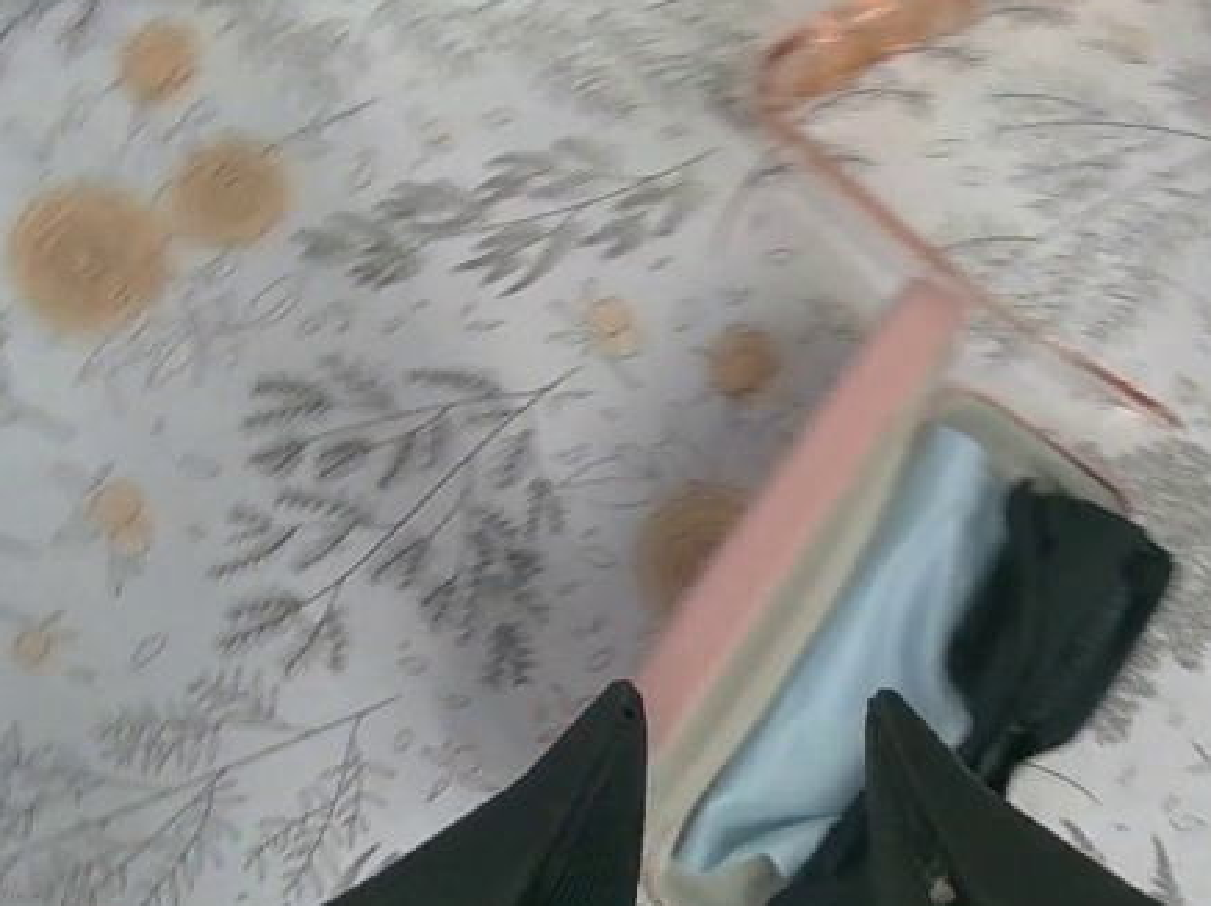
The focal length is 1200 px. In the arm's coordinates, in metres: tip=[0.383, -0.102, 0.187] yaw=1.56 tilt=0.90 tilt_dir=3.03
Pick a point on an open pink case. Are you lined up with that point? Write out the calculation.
Open pink case: at (805, 541)
Where the gripper would land if lowered vertically: (708, 658)
Offset right in the image ≈ 0.021 m
Offset up in the image ≈ 0.023 m
Image right, in the arm's axes = (cos(yaw), sin(yaw)) = (cos(1.56), sin(1.56)) = (0.011, 1.000)
Image up, in the arm's axes = (-sin(yaw), cos(yaw)) = (-1.000, 0.011)
Move = offset right × image right + offset up × image up = 0.021 × (0.011, 1.000) + 0.023 × (-1.000, 0.011) = (-0.023, 0.021) m
New position = tip + move = (0.383, -0.102) + (-0.023, 0.021) = (0.360, -0.081) m
Length of the move = √((-0.023)² + 0.021²) = 0.031 m
Lined up (within 0.02 m)? 0.031 ≥ 0.02, so no
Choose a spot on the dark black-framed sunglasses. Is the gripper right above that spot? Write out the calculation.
Dark black-framed sunglasses: at (1059, 605)
Where the gripper would land if lowered vertically: (708, 658)
Offset right in the image ≈ 0.095 m
Offset up in the image ≈ 0.009 m
Image right, in the arm's axes = (cos(yaw), sin(yaw)) = (cos(1.56), sin(1.56)) = (0.011, 1.000)
Image up, in the arm's axes = (-sin(yaw), cos(yaw)) = (-1.000, 0.011)
Move = offset right × image right + offset up × image up = 0.095 × (0.011, 1.000) + 0.009 × (-1.000, 0.011) = (-0.008, 0.095) m
New position = tip + move = (0.383, -0.102) + (-0.008, 0.095) = (0.375, -0.007) m
Length of the move = √((-0.008)² + 0.095²) = 0.095 m
Lined up (within 0.02 m)? 0.095 ≥ 0.02, so no
